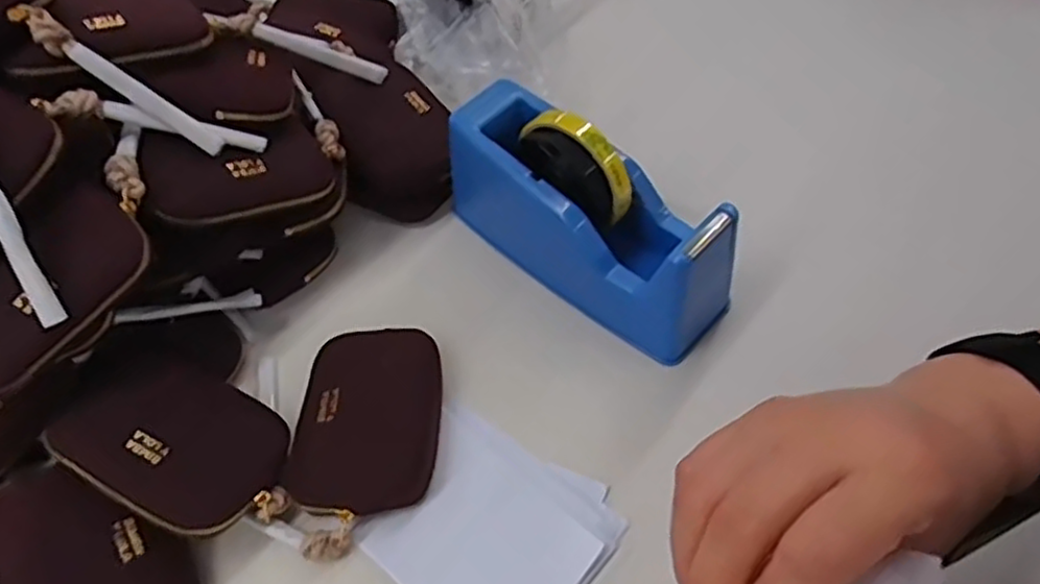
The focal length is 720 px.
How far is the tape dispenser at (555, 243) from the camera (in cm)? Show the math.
Endpoints: (449, 143), (729, 302)
Physical size ≈ 21.0 cm
Size in the image = √((729 − 449)² + (302 − 143)²) = 322 px
Distance from the camera = focal length × physical size / size in the image = 720 × 21.0 / 322 = 47.0 cm
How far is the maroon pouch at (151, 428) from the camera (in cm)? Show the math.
Endpoints: (91, 368), (274, 486)
Physical size ≈ 12.2 cm
Size in the image = √((274 − 91)² + (486 − 368)²) = 218 px
Distance from the camera = focal length × physical size / size in the image = 720 × 12.2 / 218 = 40.3 cm
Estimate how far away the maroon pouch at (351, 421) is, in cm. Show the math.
Endpoints: (360, 330), (360, 516)
Physical size ≈ 11.1 cm
Size in the image = 516 − 330 = 186 px
Distance from the camera = focal length × physical size / size in the image = 720 × 11.1 / 186 = 43.0 cm
